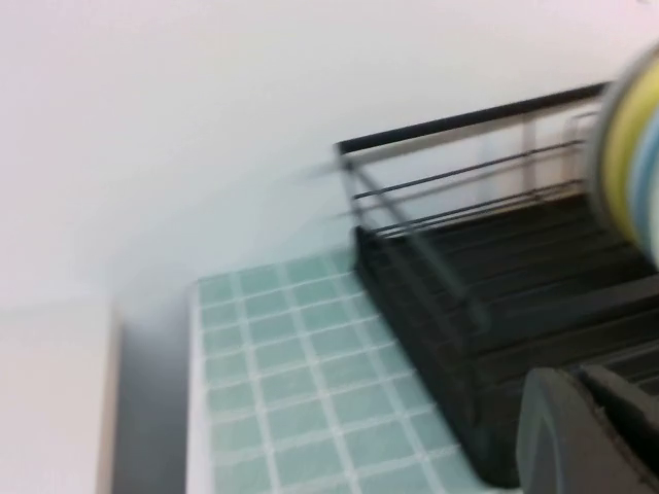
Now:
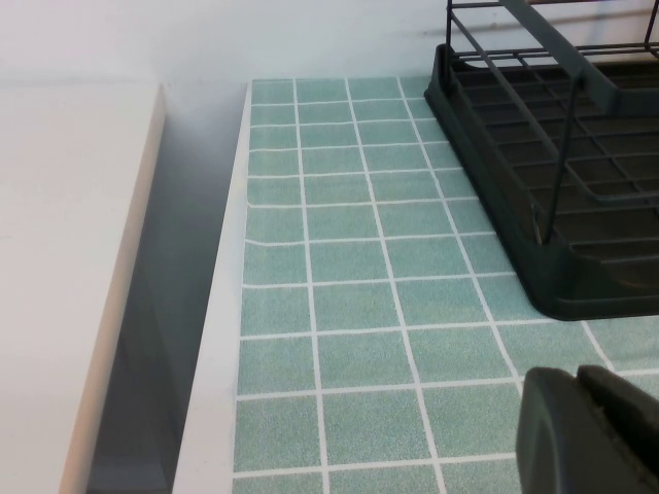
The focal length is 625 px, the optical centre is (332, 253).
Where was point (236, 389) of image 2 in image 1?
out of view
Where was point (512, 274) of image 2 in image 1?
[456, 446]
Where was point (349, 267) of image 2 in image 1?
[310, 470]
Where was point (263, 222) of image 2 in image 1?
[225, 437]
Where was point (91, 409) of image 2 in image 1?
out of view
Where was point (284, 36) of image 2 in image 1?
[218, 241]
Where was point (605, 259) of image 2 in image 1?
hidden
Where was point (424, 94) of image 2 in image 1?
[350, 268]
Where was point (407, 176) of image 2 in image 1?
[348, 359]
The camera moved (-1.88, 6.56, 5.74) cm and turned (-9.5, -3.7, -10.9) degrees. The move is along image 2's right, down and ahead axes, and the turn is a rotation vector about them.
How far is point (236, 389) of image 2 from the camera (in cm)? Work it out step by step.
Match in image 1: out of view, so can't triangulate
Depth by eye ~ 32.3 cm
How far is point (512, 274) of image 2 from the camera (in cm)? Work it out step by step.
Match in image 1: (456, 446)
Lens distortion: small
Corrected for the turn = (456, 446) rotated by (9.5, 3.7, 10.9) degrees = (464, 362)
Disparity in y = 362 - 274 = 88 px
Pixels from centre = 362 - 253 = 109 px
Depth = (focal length * move down - pixels from centre * move ahead) / disparity = (625 * 6.56 - 109 * 5.74) / 88 = (4100 - 625.66) / 88 = 3474.34 / 88 = 39.5 cm
